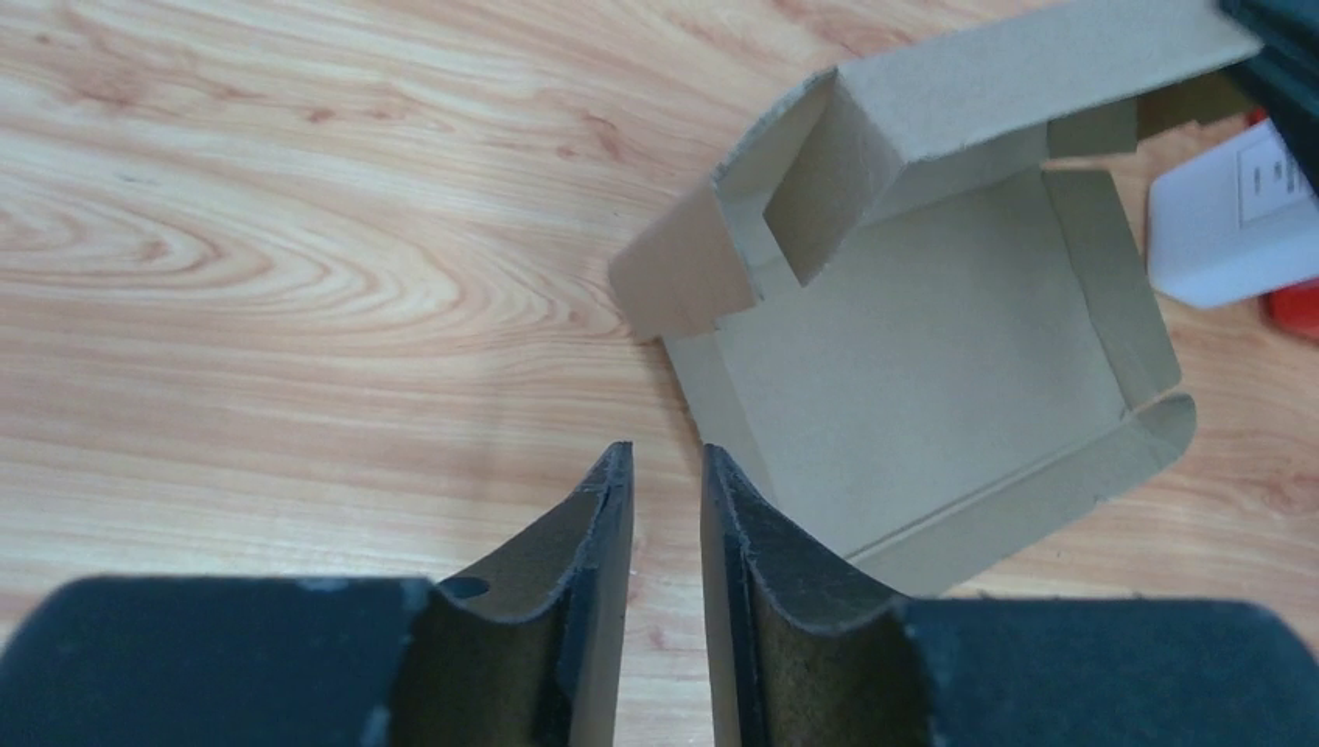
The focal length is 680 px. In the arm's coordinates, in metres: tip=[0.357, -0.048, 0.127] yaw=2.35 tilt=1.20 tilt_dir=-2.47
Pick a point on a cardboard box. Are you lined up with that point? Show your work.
Cardboard box: at (885, 284)
Going straight down, the gripper lands at: (580, 508)
Error right in the picture ≈ 0.136 m
Error up in the picture ≈ 0.108 m
Picture right, in the arm's axes = (cos(yaw), sin(yaw)) = (cos(2.35), sin(2.35)) = (-0.703, 0.711)
Picture up, in the arm's axes = (-sin(yaw), cos(yaw)) = (-0.711, -0.703)
Move = error right * picture right + error up * picture up = 0.136 * (-0.703, 0.711) + 0.108 * (-0.711, -0.703) = (-0.172, 0.021) m
Target = tip + move = (0.357, -0.048) + (-0.172, 0.021) = (0.185, -0.027) m
Length of the move = sqrt((-0.172)^2 + 0.021^2) = 0.173 m
Lined up (within 0.02 m)? 0.173 >= 0.02, so no
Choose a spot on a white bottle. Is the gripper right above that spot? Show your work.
White bottle: at (1234, 206)
Going straight down, the gripper lands at: (580, 508)
Error right in the picture ≈ 0.317 m
Error up in the picture ≈ 0.158 m
Picture right, in the arm's axes = (cos(yaw), sin(yaw)) = (cos(2.35), sin(2.35)) = (-0.703, 0.711)
Picture up, in the arm's axes = (-sin(yaw), cos(yaw)) = (-0.711, -0.703)
Move = error right * picture right + error up * picture up = 0.317 * (-0.703, 0.711) + 0.158 * (-0.711, -0.703) = (-0.335, 0.114) m
Target = tip + move = (0.357, -0.048) + (-0.335, 0.114) = (0.022, 0.066) m
Length of the move = sqrt((-0.335)^2 + 0.114^2) = 0.354 m
Lined up (within 0.02 m)? 0.354 >= 0.02, so no
